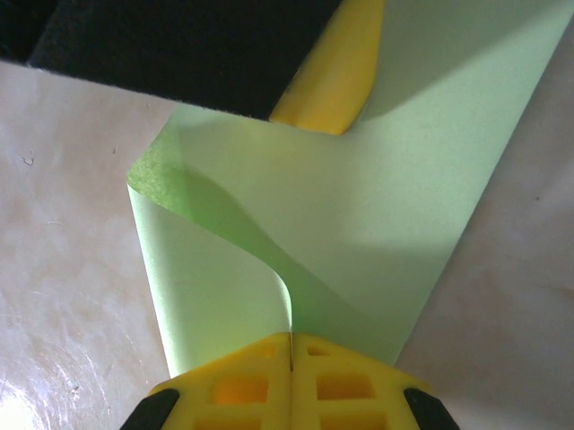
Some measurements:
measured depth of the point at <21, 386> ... 0.137 meters
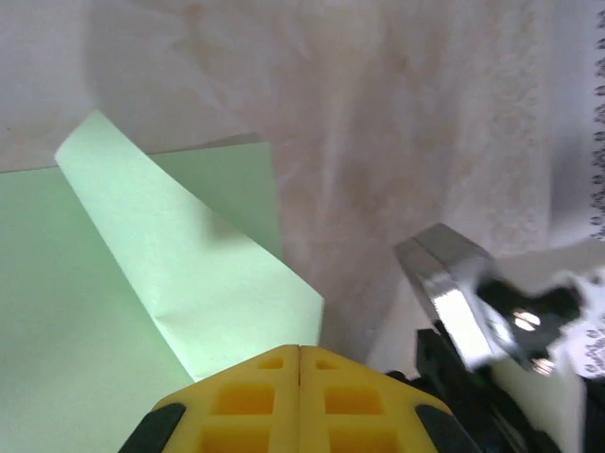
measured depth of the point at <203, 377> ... 0.129 meters
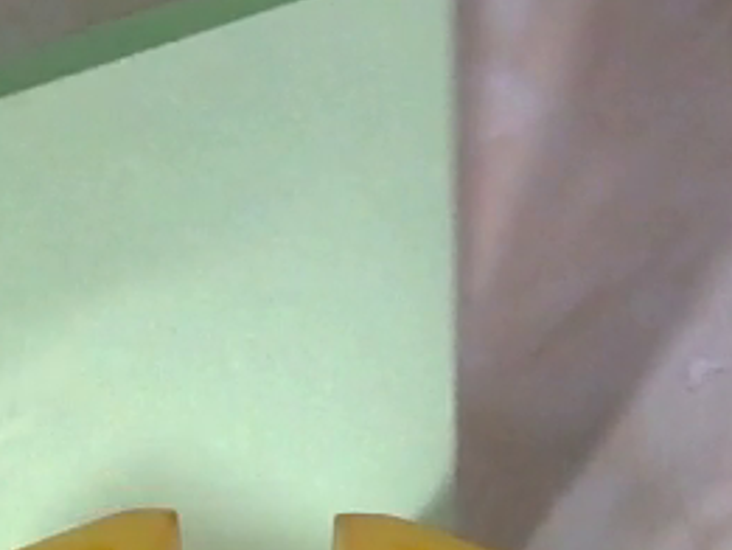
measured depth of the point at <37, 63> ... 0.101 meters
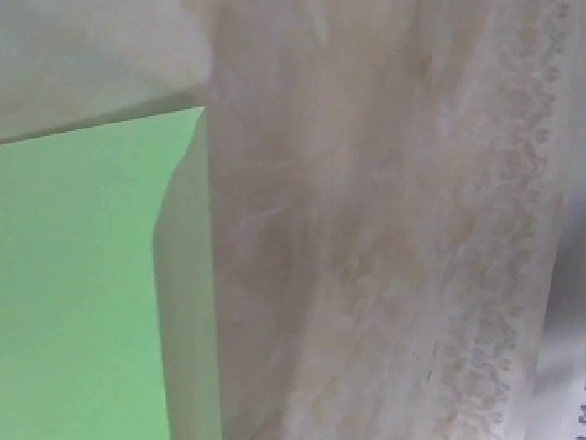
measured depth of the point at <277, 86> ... 0.176 meters
